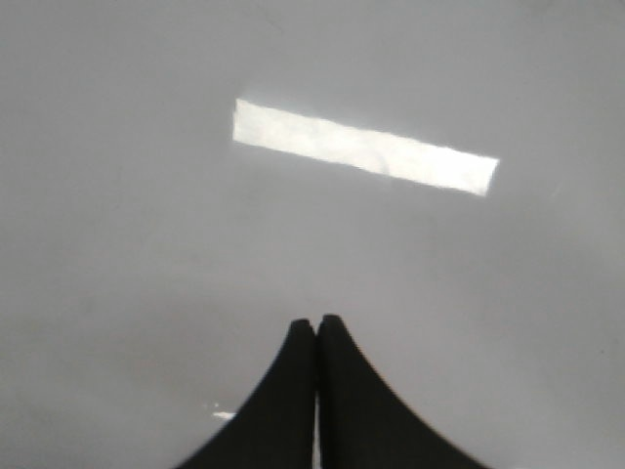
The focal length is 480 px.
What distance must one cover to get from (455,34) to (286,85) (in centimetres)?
9.3

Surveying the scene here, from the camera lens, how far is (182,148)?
21.1 cm

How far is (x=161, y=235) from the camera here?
7.79 inches

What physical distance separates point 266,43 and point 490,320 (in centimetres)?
16.4

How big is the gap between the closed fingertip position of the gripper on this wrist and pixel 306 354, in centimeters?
2.4

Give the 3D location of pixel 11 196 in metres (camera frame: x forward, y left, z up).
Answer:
(0.197, 0.125, 0.011)

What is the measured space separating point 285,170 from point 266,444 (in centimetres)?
15.7

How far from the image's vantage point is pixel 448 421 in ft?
0.618

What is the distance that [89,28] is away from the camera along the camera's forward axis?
8.79 inches

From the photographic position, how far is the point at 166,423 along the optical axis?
0.597 feet

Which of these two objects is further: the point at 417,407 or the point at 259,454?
the point at 417,407

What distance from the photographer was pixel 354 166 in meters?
0.218

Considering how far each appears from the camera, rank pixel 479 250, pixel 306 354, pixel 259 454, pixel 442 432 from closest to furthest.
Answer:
1. pixel 259 454
2. pixel 306 354
3. pixel 442 432
4. pixel 479 250

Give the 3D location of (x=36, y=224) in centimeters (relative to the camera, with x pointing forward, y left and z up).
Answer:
(19.5, 11.3, 0.0)

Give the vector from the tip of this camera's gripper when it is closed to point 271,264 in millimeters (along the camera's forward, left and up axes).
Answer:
(84, 19, 15)

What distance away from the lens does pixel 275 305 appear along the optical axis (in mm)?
196

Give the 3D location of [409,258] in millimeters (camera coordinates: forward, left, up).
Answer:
(207, -40, -15)

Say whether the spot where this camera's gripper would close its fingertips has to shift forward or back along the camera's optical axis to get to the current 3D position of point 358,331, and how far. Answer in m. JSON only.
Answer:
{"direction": "forward", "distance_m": 0.078}

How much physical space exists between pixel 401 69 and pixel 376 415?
0.196 metres

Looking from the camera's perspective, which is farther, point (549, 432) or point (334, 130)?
point (334, 130)

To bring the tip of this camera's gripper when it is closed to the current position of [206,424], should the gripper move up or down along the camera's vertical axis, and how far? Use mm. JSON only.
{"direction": "down", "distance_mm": 44}

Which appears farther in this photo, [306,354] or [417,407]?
[417,407]

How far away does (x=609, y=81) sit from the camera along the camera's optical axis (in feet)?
0.804

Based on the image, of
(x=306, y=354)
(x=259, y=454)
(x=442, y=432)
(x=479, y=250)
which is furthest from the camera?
(x=479, y=250)

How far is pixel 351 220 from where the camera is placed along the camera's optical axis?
210mm

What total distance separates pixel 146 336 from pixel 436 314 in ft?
0.385
